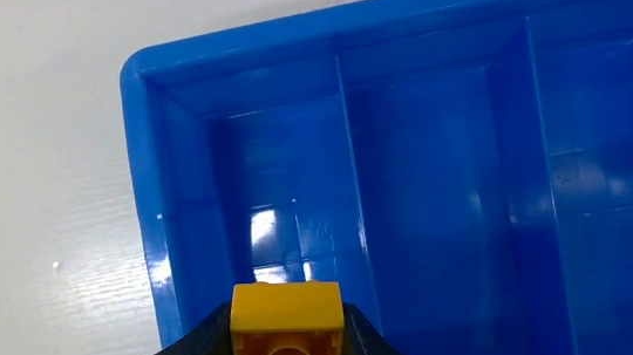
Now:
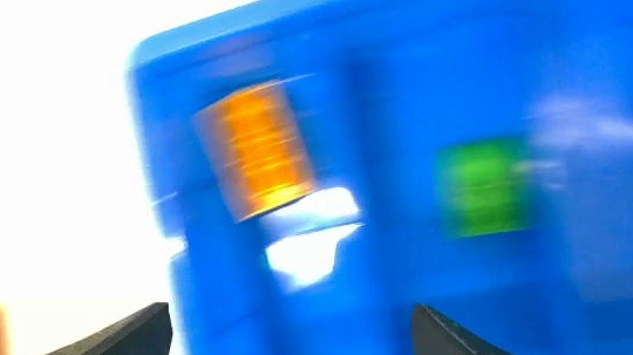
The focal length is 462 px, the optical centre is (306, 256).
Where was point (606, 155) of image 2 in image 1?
[582, 196]
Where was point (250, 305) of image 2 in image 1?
hidden
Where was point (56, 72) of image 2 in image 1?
[23, 80]
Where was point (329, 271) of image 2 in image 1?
hidden
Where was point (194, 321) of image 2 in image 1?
hidden
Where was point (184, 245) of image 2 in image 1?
[174, 268]
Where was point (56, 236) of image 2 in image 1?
[7, 257]
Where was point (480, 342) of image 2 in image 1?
on the gripper
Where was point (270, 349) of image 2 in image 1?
out of view
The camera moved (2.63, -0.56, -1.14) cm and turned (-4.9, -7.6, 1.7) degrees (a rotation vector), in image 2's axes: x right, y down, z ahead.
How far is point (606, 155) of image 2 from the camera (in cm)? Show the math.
In image 1: (582, 196)
Lens distortion: small
With the camera's turn undone = (582, 196) rotated by (4.9, 7.6, -1.7) degrees = (676, 137)
Disparity in x = 676 - 606 = 70 px
Pixels from centre = 676 - 306 = 370 px
Depth = (focal length × move right - pixels from centre × move ahead) / disparity = (462 × 2.63 - 370 × (-1.14)) / 70 = (1215.06 - (-421.8)) / 70 = 1636.86 / 70 = 23.4 cm
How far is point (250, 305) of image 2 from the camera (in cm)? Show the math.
In image 1: hidden, so can't triangulate
Estimated depth ≈ 26.3 cm
